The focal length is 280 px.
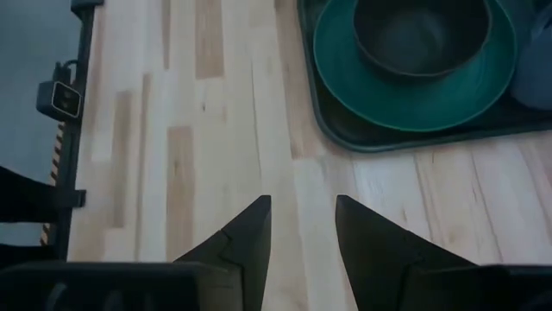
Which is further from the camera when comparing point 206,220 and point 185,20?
point 185,20

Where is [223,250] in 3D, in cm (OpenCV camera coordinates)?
(-1.2, 2.1, 6.3)

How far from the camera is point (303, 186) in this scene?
1.219ft

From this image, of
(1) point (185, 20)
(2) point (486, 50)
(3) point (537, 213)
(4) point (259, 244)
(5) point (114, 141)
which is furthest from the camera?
(1) point (185, 20)

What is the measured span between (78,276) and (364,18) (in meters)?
0.398

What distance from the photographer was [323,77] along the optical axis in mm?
366

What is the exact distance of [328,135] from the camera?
1.204ft

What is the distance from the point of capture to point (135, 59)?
1.496 ft

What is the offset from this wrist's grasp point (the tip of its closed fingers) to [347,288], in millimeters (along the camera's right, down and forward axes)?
(72, 136, 223)

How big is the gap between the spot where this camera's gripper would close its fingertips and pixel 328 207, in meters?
0.261

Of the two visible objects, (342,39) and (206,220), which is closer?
(206,220)

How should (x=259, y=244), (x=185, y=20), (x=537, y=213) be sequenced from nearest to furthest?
(x=259, y=244), (x=537, y=213), (x=185, y=20)

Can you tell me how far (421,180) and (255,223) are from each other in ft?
1.103

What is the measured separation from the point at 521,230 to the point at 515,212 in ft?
0.069

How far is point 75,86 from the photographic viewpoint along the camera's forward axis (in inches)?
17.75

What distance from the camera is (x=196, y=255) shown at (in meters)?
0.062

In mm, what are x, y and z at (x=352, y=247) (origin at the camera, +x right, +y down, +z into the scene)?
(24, 28, 88)

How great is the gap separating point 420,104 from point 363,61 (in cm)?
9.5

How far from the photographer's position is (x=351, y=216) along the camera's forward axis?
87 mm

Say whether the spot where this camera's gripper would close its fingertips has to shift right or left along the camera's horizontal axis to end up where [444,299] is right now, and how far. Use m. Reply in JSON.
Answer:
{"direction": "right", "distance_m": 0.018}

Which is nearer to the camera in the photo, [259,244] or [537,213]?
[259,244]

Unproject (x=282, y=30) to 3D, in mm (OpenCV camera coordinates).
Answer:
(8, -201, 442)

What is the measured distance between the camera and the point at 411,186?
0.355m

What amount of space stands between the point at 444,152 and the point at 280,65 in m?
0.258

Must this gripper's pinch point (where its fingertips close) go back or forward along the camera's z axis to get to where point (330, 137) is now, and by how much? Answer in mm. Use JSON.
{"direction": "forward", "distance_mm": 256}

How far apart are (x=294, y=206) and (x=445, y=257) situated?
0.308 m

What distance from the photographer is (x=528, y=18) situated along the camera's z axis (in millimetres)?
400
